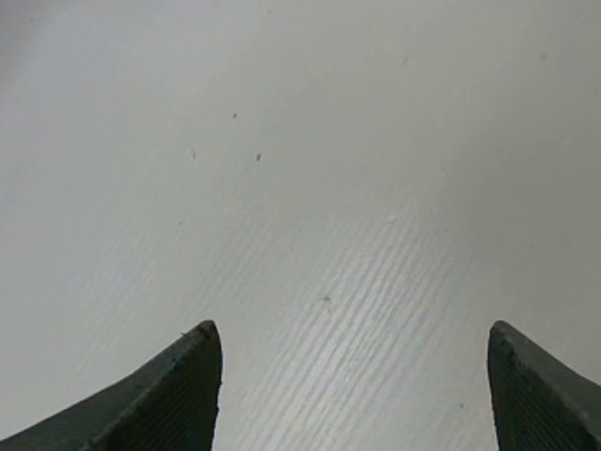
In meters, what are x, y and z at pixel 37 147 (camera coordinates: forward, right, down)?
(0.415, -0.153, -0.046)

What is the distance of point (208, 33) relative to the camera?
382mm

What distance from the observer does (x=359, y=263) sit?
317mm

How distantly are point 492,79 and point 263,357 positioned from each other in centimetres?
16.9

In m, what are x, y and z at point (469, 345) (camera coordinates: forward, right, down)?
(0.288, 0.073, 0.052)

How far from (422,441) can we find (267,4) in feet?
0.778

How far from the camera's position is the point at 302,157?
13.42 inches

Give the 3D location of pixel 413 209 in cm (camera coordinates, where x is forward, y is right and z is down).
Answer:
(31.1, 5.2, -0.7)

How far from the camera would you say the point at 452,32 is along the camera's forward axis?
322 mm

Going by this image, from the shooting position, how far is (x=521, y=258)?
287 mm

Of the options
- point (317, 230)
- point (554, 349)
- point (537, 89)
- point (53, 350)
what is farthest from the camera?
point (53, 350)

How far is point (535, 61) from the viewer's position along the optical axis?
0.303 metres

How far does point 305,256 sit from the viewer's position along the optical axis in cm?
32.9

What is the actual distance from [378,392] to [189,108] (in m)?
0.183

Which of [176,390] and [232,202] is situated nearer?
[176,390]

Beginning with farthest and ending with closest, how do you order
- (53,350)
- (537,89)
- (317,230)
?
(53,350), (317,230), (537,89)

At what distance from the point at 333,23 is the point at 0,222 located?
8.91 inches

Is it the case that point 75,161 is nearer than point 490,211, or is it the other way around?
point 490,211

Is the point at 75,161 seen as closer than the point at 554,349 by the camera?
No

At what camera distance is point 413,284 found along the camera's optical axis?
0.304 m

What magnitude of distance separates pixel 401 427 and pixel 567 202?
121 mm

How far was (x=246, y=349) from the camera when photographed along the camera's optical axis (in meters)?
0.331

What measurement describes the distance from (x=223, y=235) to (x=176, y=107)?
8.1 centimetres
